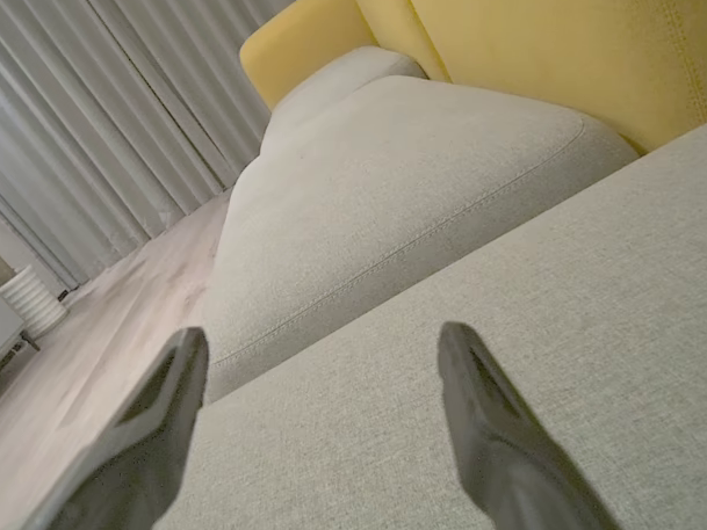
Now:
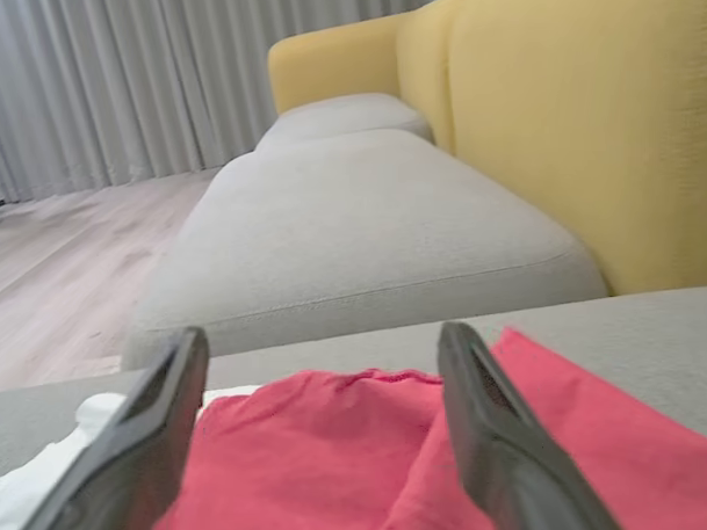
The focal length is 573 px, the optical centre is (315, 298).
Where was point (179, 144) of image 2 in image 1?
[194, 176]
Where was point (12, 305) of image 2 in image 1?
[105, 381]
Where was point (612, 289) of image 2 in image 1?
[639, 148]
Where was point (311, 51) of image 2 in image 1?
[278, 37]
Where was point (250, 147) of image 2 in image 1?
[256, 152]
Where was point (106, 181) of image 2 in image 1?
[145, 237]
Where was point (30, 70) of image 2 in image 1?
[40, 165]
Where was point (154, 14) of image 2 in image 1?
[125, 67]
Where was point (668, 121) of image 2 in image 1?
out of view
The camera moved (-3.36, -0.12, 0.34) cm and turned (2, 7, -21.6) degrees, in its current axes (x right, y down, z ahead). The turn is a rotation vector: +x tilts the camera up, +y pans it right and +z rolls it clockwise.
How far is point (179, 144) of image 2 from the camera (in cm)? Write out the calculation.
Same point in image 1: (194, 176)
Lens distortion: small
Corrected for the turn = (194, 176) rotated by (-2, -7, 21.6) degrees = (173, 143)
Parallax in x = 173 - 179 = -6 px, too small to triangulate
Estimated depth ≈ 367.0 cm
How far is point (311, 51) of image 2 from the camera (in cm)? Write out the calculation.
Same point in image 1: (278, 37)
Lens distortion: small
Corrected for the turn = (278, 37) rotated by (-2, -7, 21.6) degrees = (304, 51)
Parallax in x = 304 - 311 = -7 px, too small to triangulate
Estimated depth ≈ 270.2 cm
